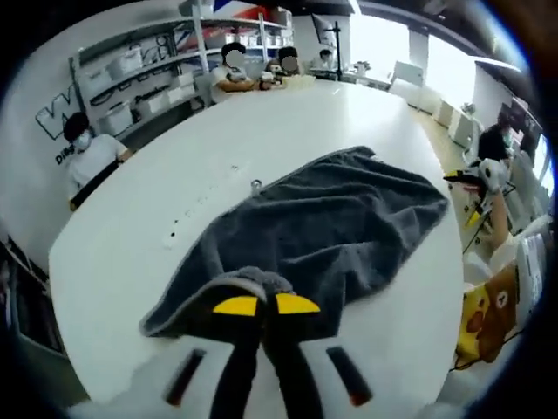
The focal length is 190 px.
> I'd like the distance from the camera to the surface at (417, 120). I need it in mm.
745 mm from the camera.
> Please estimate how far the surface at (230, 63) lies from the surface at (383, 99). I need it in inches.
About 57.2 in apart.
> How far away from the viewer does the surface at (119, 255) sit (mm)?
Depth: 294 mm.
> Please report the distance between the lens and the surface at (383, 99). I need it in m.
That's 1.025 m.
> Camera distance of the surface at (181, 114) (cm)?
Maybe 218.7 cm.
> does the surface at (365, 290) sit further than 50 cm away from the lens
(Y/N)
N
